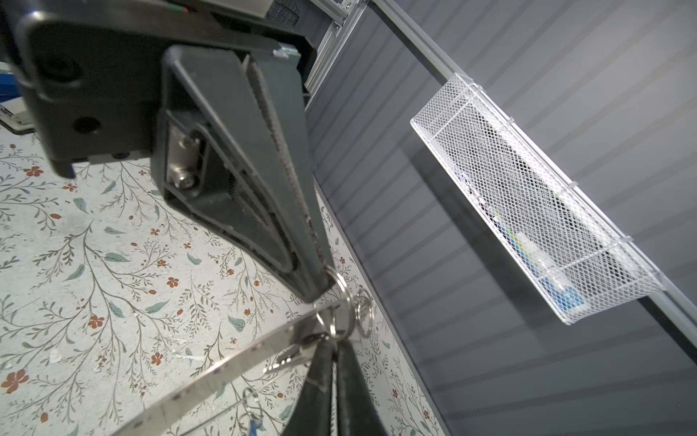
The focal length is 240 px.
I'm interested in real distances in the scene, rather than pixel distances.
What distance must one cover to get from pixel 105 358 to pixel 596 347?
0.726 meters

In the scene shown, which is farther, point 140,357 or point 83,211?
point 83,211

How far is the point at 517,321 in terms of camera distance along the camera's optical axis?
47.6 cm

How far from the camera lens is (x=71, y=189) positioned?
38.8 cm

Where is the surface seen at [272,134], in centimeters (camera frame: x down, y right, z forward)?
(-2.5, -2.2, 8.4)

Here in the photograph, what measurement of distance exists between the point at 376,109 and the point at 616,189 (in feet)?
1.636

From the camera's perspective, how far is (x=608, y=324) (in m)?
0.393

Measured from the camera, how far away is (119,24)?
62 mm

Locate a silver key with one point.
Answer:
[289,358]

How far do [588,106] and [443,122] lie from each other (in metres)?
0.222

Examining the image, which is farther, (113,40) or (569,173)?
(569,173)

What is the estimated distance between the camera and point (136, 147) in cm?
9.5

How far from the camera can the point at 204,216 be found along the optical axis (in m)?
0.101

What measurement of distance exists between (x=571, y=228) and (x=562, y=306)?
0.112m

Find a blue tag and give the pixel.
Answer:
(253, 433)

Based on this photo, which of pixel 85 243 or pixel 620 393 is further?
pixel 620 393

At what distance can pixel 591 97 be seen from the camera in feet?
1.292

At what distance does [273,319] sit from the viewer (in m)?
0.461

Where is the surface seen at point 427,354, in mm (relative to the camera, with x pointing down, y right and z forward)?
(329, 227, 605)

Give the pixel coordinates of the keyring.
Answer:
(338,302)
